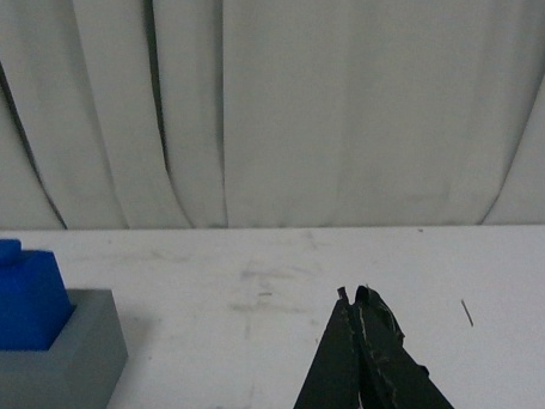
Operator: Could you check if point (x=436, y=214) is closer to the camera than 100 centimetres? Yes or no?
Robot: yes
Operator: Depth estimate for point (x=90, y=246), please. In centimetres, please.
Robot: 61.1
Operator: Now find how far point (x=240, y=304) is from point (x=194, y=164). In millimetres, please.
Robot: 173
